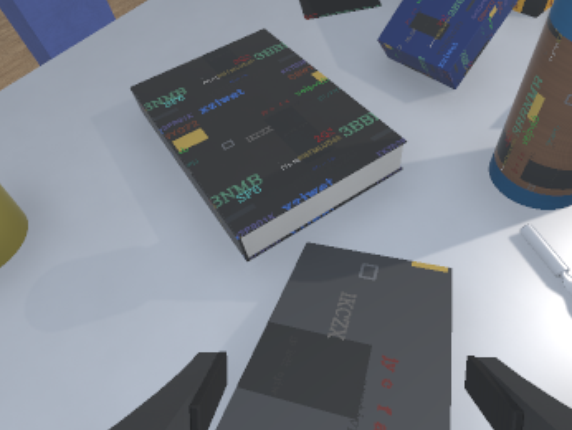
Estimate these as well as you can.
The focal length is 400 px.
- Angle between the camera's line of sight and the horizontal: 51°
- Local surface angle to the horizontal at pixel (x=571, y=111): 90°
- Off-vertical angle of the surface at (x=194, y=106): 90°
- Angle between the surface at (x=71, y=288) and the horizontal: 0°
